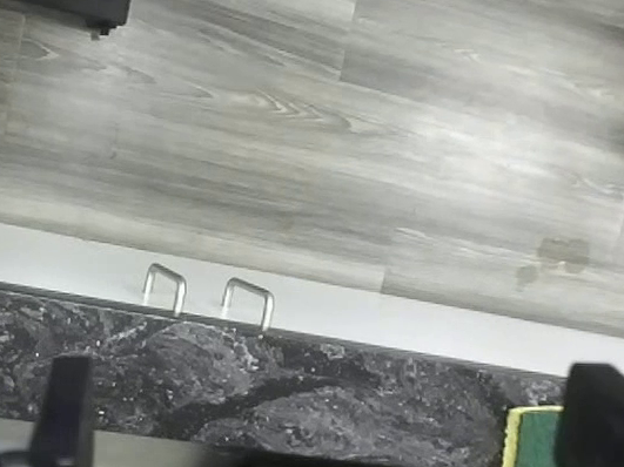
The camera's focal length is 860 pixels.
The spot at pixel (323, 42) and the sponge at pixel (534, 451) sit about 1.03 meters from each other.
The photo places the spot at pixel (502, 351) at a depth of 0.79 meters.
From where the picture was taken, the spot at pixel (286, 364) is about 0.64 meters away.
